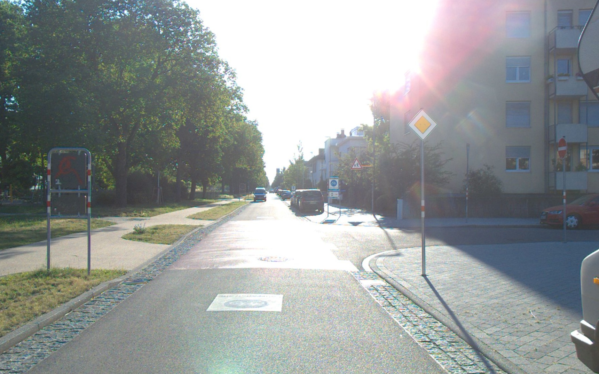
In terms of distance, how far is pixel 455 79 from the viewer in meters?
36.3

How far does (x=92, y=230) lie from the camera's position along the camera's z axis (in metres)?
19.9

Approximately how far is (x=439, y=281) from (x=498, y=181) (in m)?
28.2

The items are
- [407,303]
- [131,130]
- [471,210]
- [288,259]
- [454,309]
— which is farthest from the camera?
[131,130]

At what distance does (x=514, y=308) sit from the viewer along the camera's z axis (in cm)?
748

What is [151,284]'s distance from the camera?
975cm

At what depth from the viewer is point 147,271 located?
11.4 metres

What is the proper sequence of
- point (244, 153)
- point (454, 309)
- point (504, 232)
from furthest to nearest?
point (244, 153), point (504, 232), point (454, 309)

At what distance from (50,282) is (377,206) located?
94.3ft

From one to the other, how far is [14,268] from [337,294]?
250 inches

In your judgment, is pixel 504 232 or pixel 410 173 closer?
pixel 504 232

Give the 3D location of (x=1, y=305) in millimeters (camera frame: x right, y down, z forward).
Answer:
(-4006, 1517, 7537)

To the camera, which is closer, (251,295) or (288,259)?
(251,295)

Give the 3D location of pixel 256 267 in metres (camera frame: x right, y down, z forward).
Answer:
(-0.91, 1.60, 11.76)

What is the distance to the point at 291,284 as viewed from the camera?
9660mm

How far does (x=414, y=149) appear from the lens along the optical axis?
34.9 m

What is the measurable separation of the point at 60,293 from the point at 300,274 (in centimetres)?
432

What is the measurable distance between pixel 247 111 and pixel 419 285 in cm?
6094

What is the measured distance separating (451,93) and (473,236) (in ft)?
62.8

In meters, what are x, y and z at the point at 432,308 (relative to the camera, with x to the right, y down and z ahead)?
(1.82, 1.59, 7.69)

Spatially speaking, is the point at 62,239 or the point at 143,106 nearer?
the point at 62,239

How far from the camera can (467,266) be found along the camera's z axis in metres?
11.5

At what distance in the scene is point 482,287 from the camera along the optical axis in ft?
30.1
